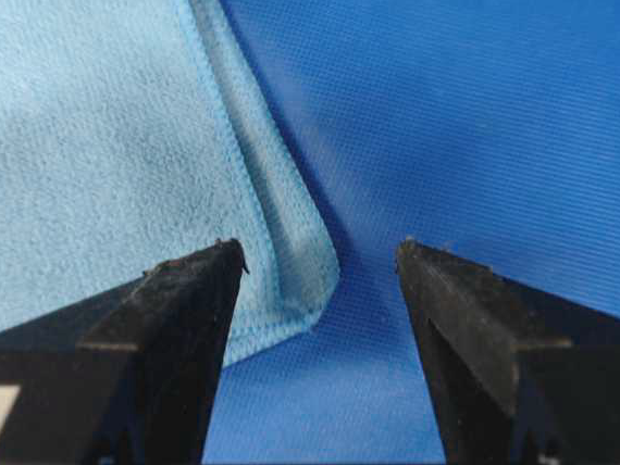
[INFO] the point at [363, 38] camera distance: 20.7 centimetres
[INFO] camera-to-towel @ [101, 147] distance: 19.7 centimetres
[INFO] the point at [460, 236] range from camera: 19.9 centimetres
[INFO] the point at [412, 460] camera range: 19.2 centimetres
